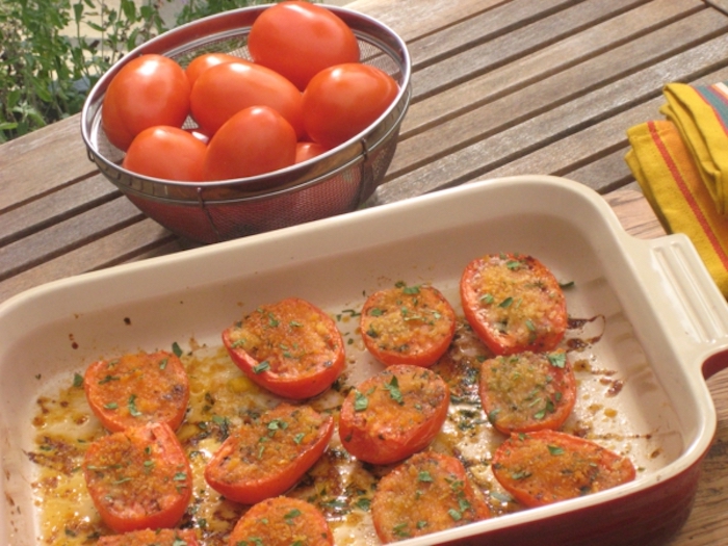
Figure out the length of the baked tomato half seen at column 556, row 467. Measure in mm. 74
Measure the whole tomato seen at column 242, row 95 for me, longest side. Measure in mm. 67
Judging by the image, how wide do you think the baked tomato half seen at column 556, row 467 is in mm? 36
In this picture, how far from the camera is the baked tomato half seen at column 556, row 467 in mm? 660
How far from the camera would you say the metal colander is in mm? 740
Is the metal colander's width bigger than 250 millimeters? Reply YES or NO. NO
